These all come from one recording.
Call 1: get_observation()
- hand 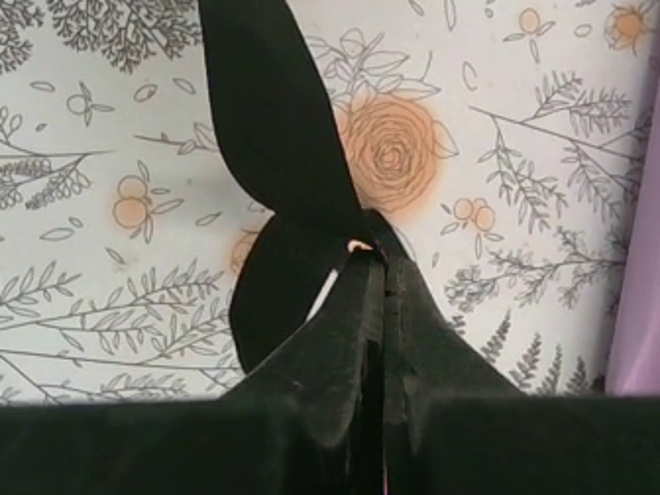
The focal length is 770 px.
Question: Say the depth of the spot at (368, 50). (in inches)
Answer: 10.3 inches

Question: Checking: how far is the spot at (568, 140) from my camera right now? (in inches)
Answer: 11.8 inches

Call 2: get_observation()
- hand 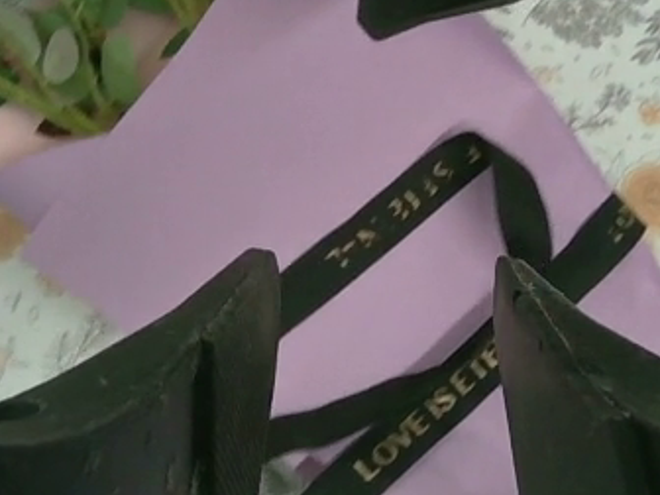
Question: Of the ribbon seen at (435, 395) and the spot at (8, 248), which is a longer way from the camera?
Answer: the spot at (8, 248)

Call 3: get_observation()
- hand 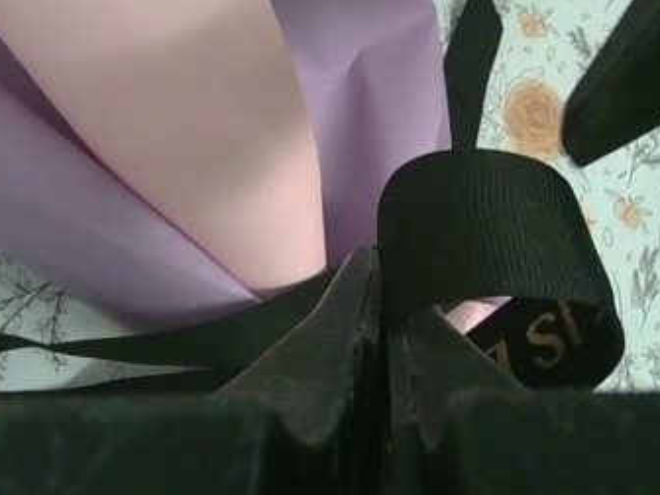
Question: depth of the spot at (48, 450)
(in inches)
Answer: 1.3 inches

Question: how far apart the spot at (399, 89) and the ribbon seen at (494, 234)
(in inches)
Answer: 7.0 inches

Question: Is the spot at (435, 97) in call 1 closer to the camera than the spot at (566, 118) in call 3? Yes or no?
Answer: no

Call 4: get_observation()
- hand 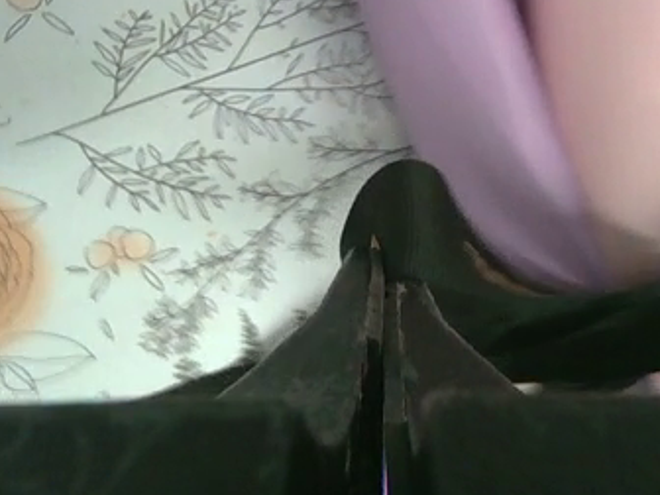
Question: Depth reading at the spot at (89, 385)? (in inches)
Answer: 9.2 inches

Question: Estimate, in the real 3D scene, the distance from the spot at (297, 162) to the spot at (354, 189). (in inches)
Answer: 0.9 inches

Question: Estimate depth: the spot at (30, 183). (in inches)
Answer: 8.6 inches

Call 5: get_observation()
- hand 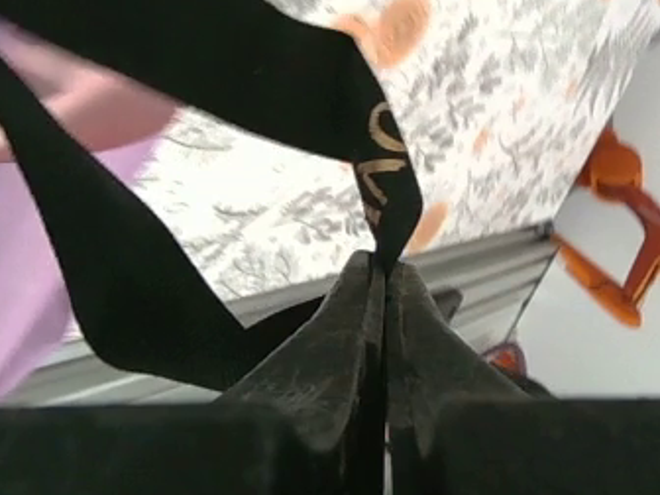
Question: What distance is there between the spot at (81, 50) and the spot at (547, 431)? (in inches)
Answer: 5.7 inches

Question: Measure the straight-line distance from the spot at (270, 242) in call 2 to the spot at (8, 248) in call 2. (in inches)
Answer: 5.6 inches

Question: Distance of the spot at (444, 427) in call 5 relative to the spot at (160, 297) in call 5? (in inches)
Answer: 4.8 inches

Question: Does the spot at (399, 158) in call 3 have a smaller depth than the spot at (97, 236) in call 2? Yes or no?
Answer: yes

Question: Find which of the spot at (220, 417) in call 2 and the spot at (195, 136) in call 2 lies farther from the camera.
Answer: the spot at (195, 136) in call 2

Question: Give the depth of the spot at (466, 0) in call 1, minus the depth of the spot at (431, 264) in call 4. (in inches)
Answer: 5.1 inches

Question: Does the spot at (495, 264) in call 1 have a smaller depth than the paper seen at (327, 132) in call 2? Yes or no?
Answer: yes

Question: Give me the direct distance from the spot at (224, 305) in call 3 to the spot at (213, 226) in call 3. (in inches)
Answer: 1.0 inches

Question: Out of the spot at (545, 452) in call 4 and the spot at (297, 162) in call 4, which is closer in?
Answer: the spot at (545, 452) in call 4

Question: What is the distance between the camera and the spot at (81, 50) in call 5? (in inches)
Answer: 6.1 inches

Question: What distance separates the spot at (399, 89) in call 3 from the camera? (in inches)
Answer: 11.0 inches

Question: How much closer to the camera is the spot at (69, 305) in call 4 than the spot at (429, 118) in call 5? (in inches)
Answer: 7.8 inches

